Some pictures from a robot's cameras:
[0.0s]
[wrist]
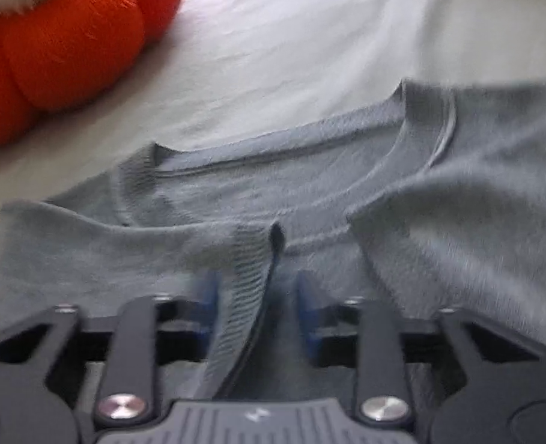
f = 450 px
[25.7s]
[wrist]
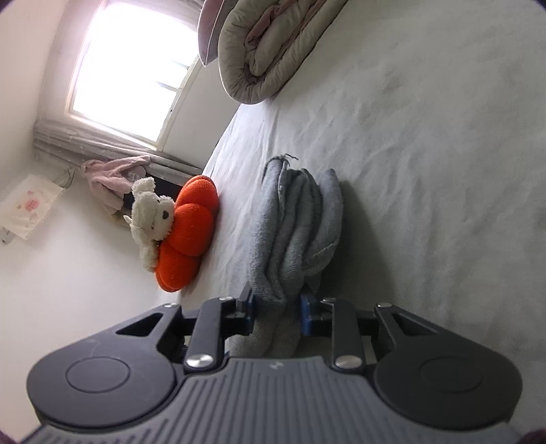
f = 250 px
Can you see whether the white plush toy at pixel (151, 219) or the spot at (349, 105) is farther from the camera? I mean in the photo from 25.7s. the white plush toy at pixel (151, 219)
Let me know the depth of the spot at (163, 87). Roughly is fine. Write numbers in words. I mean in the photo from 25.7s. two hundred three centimetres
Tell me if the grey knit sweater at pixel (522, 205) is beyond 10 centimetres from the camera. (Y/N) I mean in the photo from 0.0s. Y
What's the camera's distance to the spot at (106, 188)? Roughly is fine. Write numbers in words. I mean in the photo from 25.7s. two hundred two centimetres
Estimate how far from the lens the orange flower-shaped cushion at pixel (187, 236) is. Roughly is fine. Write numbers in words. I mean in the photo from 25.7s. fifty-nine centimetres
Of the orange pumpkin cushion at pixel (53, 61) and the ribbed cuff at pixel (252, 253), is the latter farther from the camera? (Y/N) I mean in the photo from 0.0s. N
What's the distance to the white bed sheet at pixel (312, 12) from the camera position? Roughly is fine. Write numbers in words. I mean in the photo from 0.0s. thirty-seven centimetres
